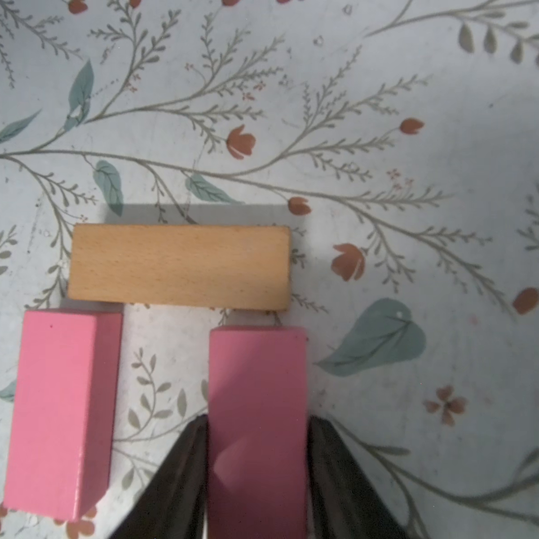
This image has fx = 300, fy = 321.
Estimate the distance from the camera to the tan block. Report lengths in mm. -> 96 millimeters
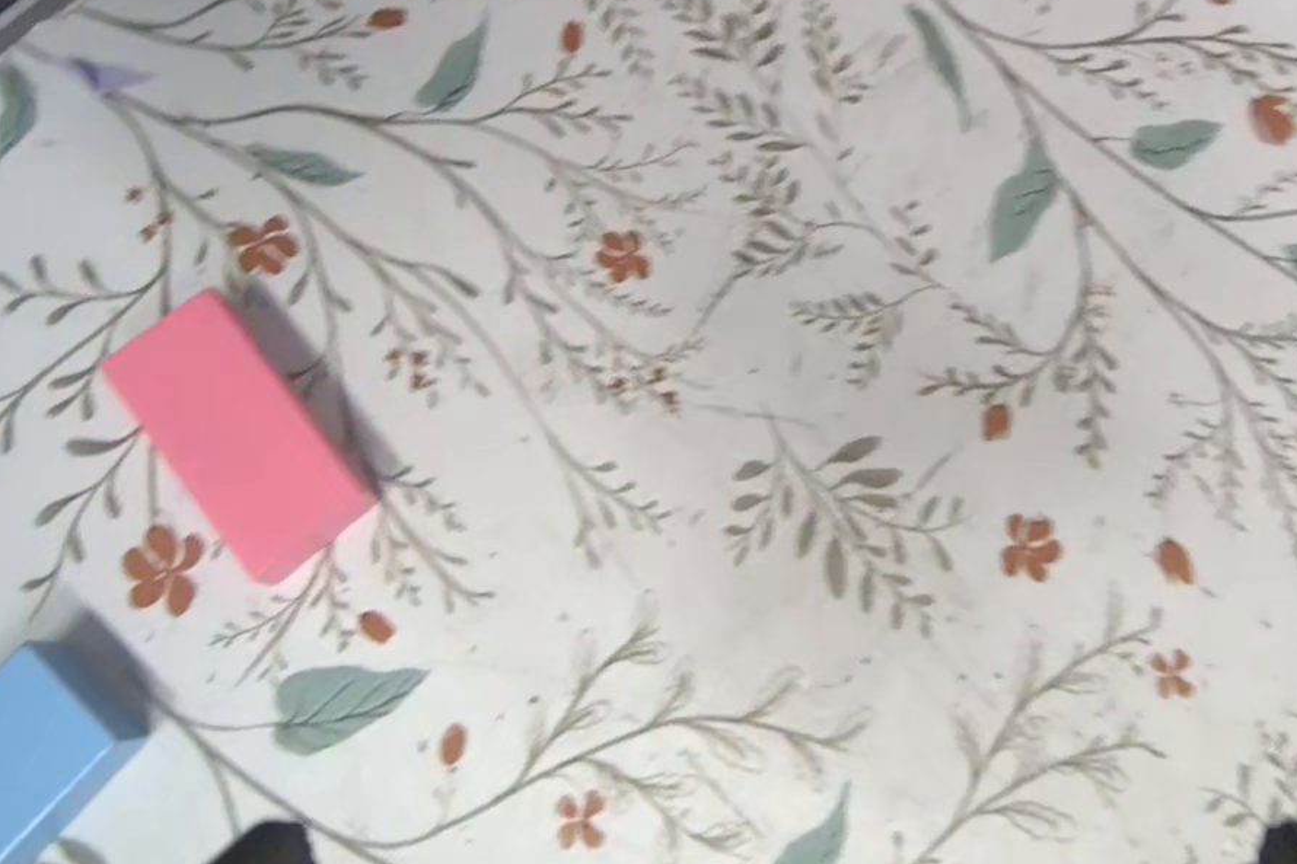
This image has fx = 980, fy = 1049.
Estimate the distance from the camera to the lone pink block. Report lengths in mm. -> 222 millimeters
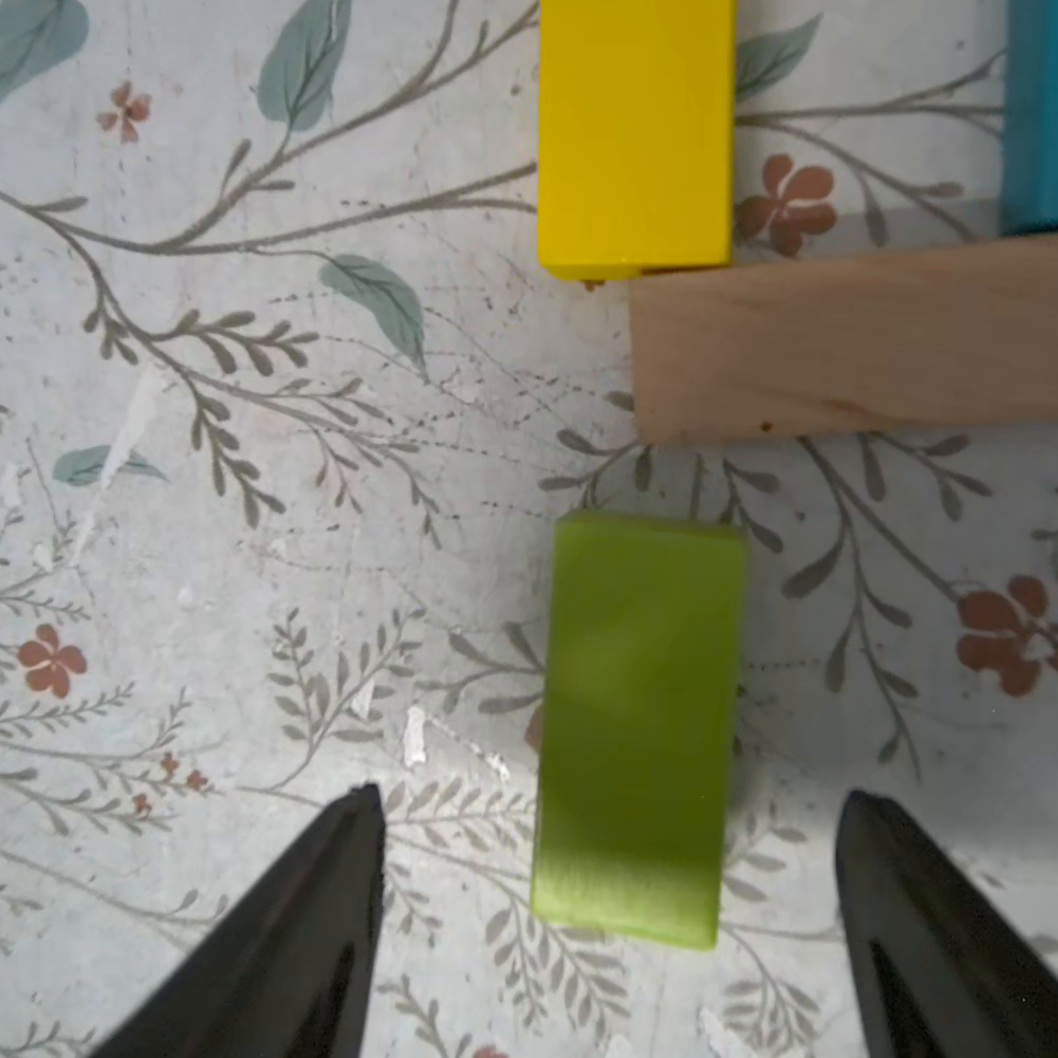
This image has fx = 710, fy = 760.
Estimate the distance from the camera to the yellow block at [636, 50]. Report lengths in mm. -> 107 millimeters
